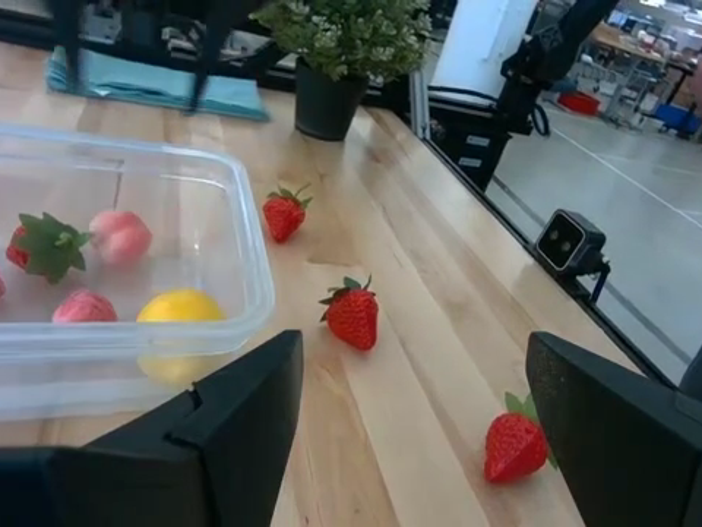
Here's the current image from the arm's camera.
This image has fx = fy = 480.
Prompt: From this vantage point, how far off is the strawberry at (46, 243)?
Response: 27.2 centimetres

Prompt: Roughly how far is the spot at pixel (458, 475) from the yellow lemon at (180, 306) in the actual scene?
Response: 16.2 centimetres

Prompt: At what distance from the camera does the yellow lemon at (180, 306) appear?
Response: 22.9 centimetres

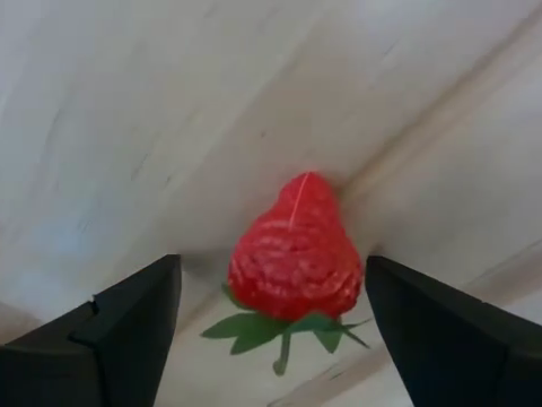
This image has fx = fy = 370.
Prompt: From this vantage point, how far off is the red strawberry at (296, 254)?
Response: 8.1 centimetres

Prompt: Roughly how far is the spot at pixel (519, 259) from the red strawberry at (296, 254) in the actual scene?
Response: 7.1 centimetres

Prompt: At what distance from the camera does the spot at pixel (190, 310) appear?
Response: 11.8 centimetres

